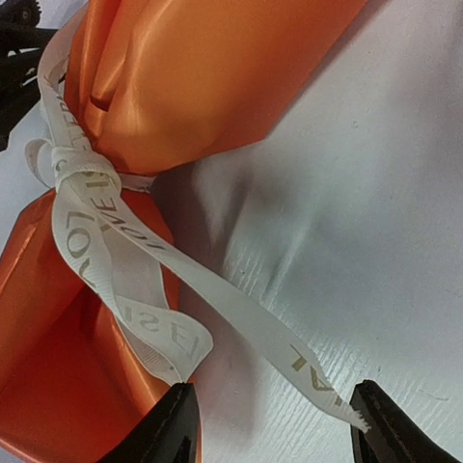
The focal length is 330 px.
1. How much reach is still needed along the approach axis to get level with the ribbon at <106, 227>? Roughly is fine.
around 3 centimetres
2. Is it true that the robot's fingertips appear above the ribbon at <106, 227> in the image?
no
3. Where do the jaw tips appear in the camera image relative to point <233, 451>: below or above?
above
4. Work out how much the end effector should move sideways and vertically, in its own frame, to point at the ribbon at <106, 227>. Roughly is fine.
left 6 centimetres; up 4 centimetres
